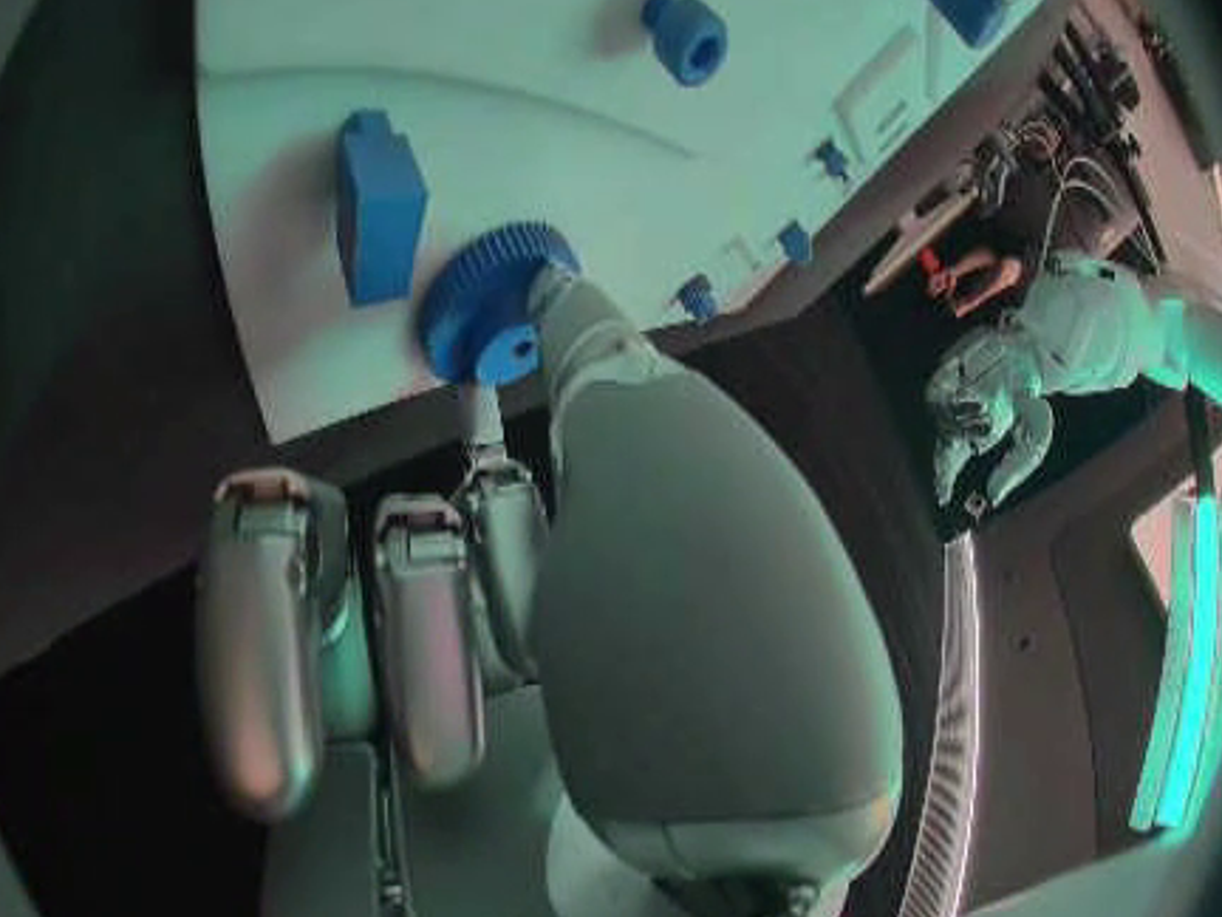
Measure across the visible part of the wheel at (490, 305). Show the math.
Physical size ≈ 5.2 cm
Edge pixels: (456, 382), (527, 222)
Size in pixels = sqrt((527 - 456)^2 + (382 - 222)^2) = 175 px
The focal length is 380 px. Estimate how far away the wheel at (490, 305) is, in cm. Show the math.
Depth = focal length * physical size / size in pixels = 380 * 5.2 / 175 = 11.3 cm
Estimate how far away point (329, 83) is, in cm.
4.6
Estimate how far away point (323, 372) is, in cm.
10.8
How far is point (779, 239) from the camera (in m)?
0.246
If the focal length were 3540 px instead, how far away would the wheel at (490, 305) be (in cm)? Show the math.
Depth = focal length * physical size / size in pixels = 3540 * 5.2 / 175 = 105.2 cm
